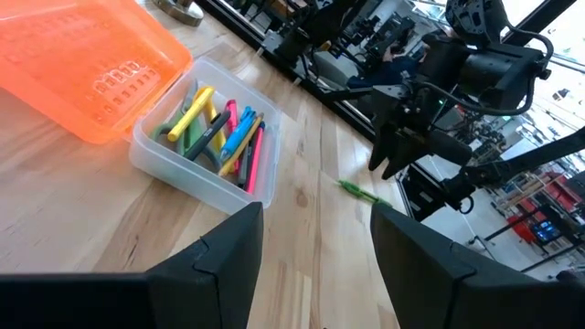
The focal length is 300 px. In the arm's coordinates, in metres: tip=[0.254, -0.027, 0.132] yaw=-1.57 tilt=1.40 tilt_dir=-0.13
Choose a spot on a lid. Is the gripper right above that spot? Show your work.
Lid: at (94, 60)
Where the gripper would land: below the image
Error right in the image ≈ -0.174 m
Error up in the image ≈ 0.220 m
Image right, in the arm's axes = (cos(yaw), sin(yaw)) = (cos(-1.57), sin(-1.57)) = (0.001, -1.000)
Image up, in the arm's axes = (-sin(yaw), cos(yaw)) = (1.000, 0.001)
Move = error right × image right + error up × image up = -0.174 × (0.001, -1.000) + 0.220 × (1.000, 0.001) = (0.220, 0.174) m
Goal = tip + move = (0.254, -0.027) + (0.220, 0.174) = (0.474, 0.147) m
Length of the move = √(0.220² + 0.174²) = 0.280 m
Lined up (within 0.02 m)? 0.280 ≥ 0.02, so no
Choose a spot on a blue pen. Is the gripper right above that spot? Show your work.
Blue pen: at (247, 120)
Where the gripper would land: below the image
Error right in the image ≈ -0.013 m
Error up in the image ≈ 0.265 m
Image right, in the arm's axes = (cos(yaw), sin(yaw)) = (cos(-1.57), sin(-1.57)) = (0.001, -1.000)
Image up, in the arm's axes = (-sin(yaw), cos(yaw)) = (1.000, 0.001)
Move = error right × image right + error up × image up = -0.013 × (0.001, -1.000) + 0.265 × (1.000, 0.001) = (0.265, 0.013) m
Goal = tip + move = (0.254, -0.027) + (0.265, 0.013) = (0.519, -0.014) m
Length of the move = √(0.265² + 0.013²) = 0.265 m
Lined up (within 0.02 m)? 0.265 ≥ 0.02, so no
